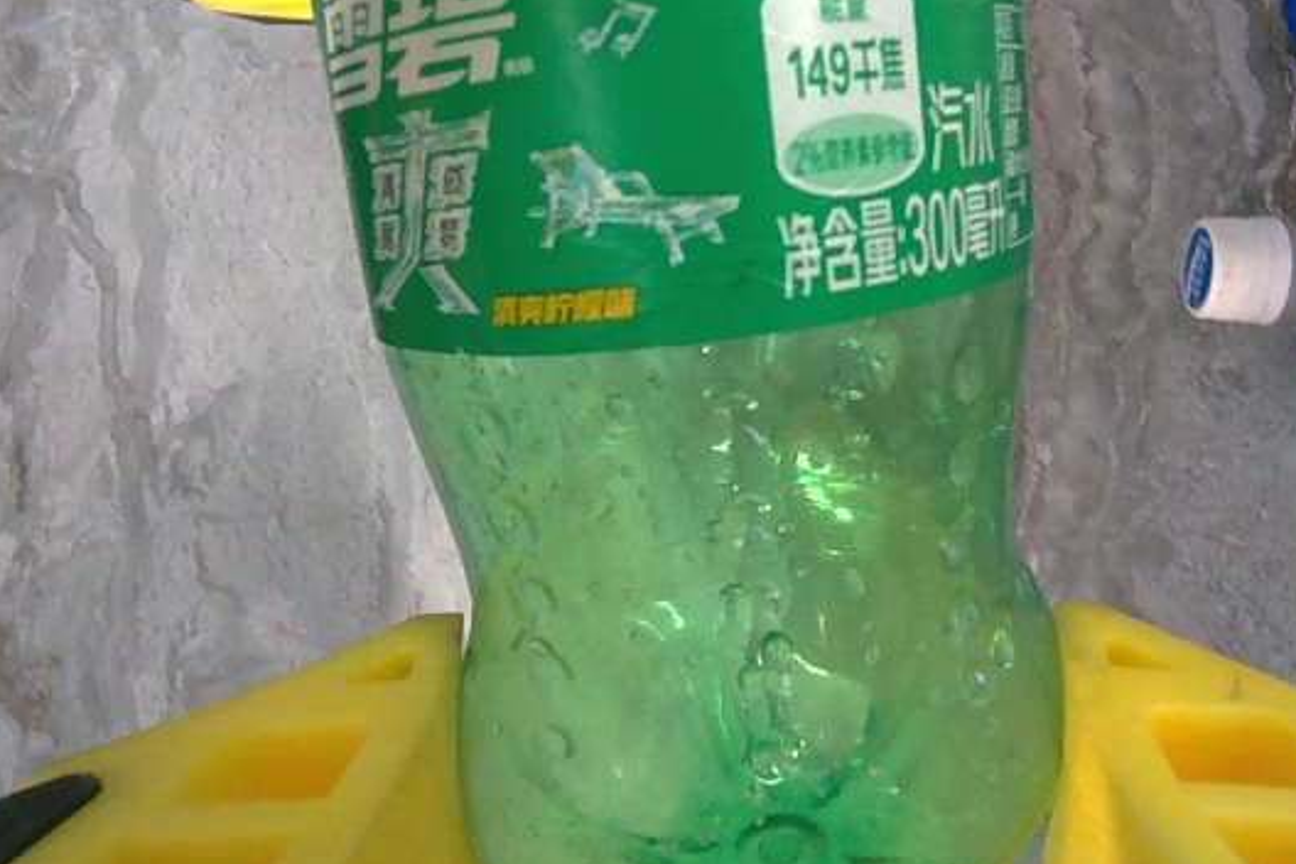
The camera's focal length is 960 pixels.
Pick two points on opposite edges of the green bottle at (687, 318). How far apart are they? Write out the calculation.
True size: about 4.9 cm
Endpoints: (380, 339), (1029, 296)
Apparent size = sqrt((1029 - 380)^2 + (339 - 296)^2) = 650 px
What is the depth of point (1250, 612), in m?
0.271
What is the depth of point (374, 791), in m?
0.062
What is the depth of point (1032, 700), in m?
0.074
